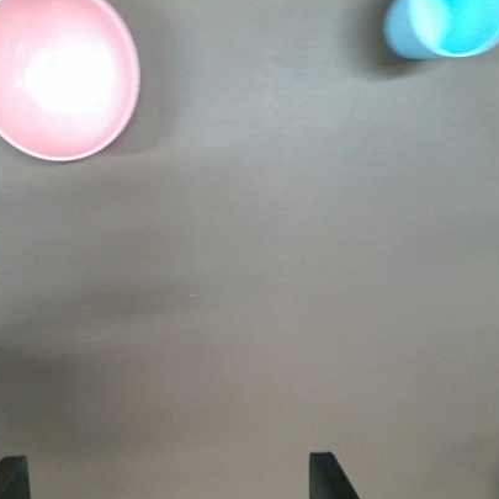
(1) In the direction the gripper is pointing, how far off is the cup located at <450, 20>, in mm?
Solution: 270 mm
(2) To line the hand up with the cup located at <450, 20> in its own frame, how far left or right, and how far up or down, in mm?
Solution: right: 226 mm / up: 258 mm
